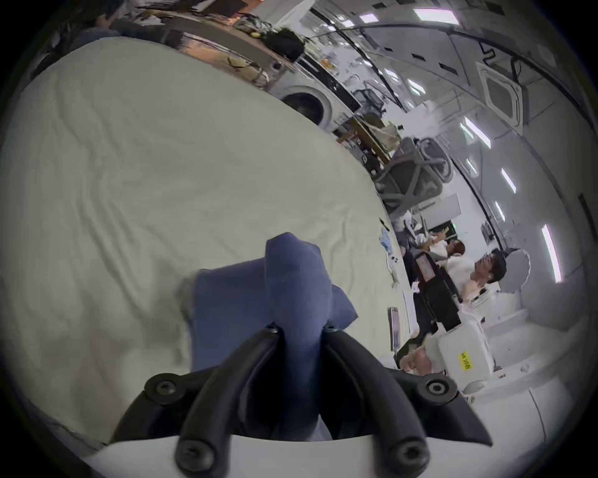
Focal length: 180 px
[INFO] point x=195, y=329 distance from lens: 17.4cm.
[INFO] depth reading for point x=251, y=191: 33.2cm.
[INFO] point x=195, y=329 / point x=251, y=191 distance: 25.9cm.
[INFO] point x=379, y=290 or point x=170, y=332 farther away: Point x=379, y=290.
[INFO] Distance (point x=170, y=332, point x=280, y=90): 132.4cm.
[INFO] depth at point x=329, y=107: 102.1cm.
[INFO] range to point x=300, y=101: 99.2cm.
